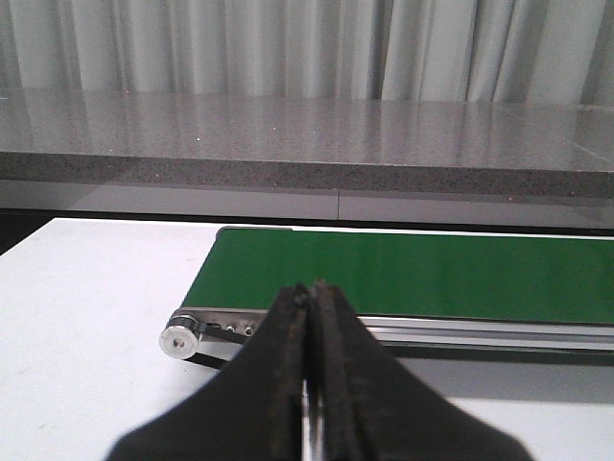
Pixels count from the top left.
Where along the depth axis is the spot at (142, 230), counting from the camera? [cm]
The camera is 65.7 centimetres from the spot at (142, 230).
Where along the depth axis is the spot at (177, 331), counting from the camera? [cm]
The camera is 33.1 centimetres from the spot at (177, 331).
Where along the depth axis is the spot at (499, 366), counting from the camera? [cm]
The camera is 40.7 centimetres from the spot at (499, 366).
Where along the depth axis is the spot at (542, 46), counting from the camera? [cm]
The camera is 115.1 centimetres from the spot at (542, 46).
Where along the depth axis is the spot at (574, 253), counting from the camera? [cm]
The camera is 45.4 centimetres from the spot at (574, 253).
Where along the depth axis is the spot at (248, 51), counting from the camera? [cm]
The camera is 119.1 centimetres from the spot at (248, 51).
